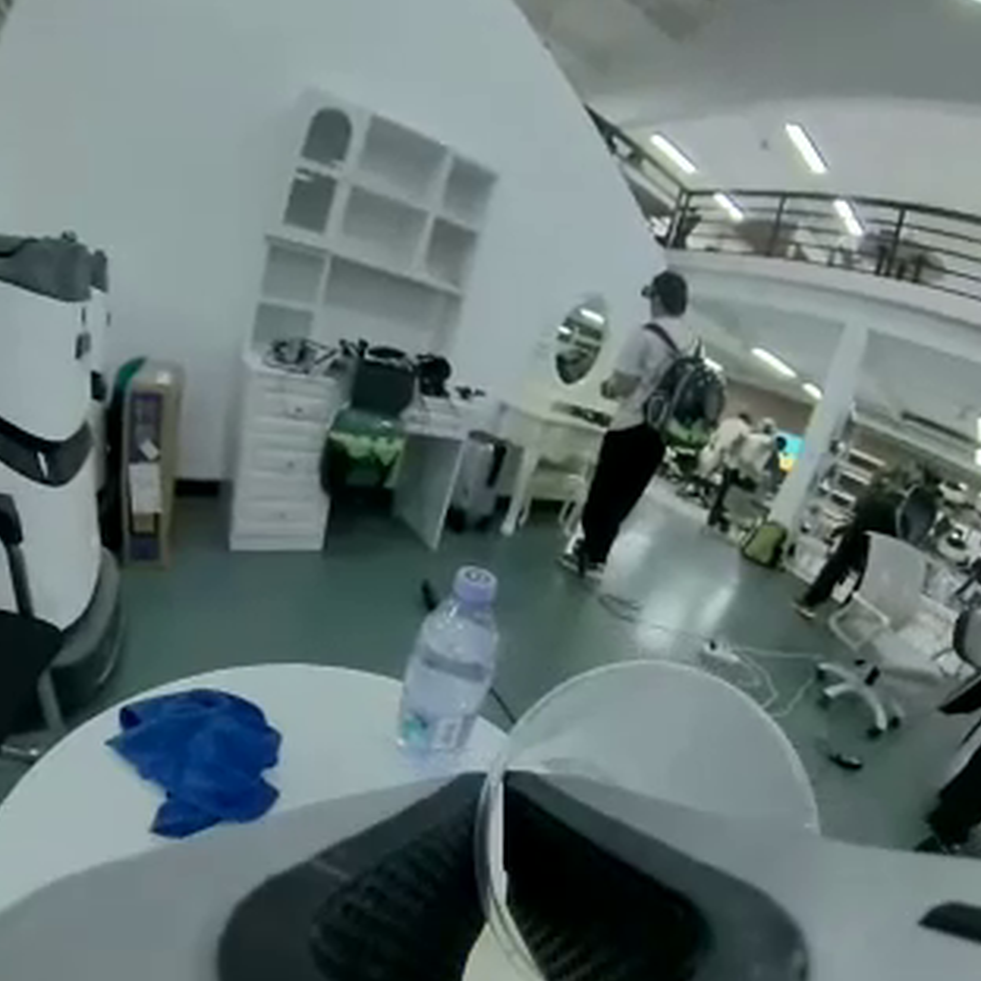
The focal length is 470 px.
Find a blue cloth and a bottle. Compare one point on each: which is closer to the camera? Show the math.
Blue cloth: pixel (209, 746), depth ≈ 31.1 cm
Bottle: pixel (451, 661), depth ≈ 34.9 cm
Depths: 31.1 < 34.9
Answer: blue cloth
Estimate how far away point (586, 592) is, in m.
2.425
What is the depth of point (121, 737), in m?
0.309
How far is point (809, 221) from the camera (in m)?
3.974
